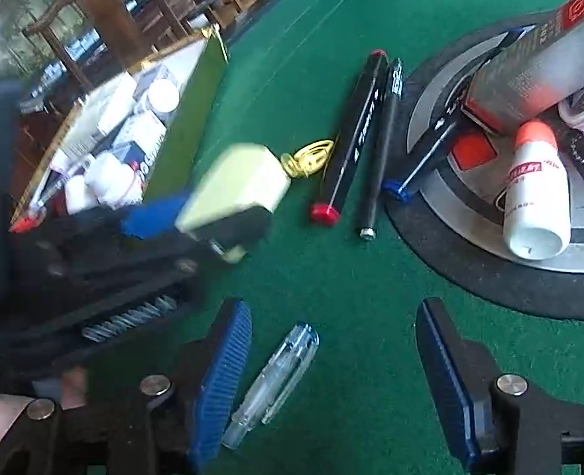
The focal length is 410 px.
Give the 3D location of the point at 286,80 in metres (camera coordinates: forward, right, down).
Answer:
(0.342, -0.006, -0.137)

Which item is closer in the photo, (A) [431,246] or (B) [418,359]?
(B) [418,359]

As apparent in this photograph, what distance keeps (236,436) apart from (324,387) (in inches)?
1.88

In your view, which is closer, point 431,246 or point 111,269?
point 111,269

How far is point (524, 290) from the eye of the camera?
146 mm

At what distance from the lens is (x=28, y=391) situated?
0.12 metres

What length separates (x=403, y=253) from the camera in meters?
0.19

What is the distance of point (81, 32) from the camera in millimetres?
2594

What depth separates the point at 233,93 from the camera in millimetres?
380

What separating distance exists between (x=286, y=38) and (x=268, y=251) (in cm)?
27.9

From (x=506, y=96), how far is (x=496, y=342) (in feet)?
0.36

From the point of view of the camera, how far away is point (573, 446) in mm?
61

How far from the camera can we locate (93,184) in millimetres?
274

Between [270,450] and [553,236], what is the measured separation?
147mm

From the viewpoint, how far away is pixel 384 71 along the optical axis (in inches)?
10.48

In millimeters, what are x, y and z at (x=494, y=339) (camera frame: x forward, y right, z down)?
(143, 78, 42)

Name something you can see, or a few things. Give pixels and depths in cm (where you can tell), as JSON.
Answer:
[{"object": "block", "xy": [239, 185], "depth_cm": 21.2}, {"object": "clear plastic pen", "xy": [271, 383]}]

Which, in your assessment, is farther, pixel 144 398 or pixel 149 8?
pixel 149 8
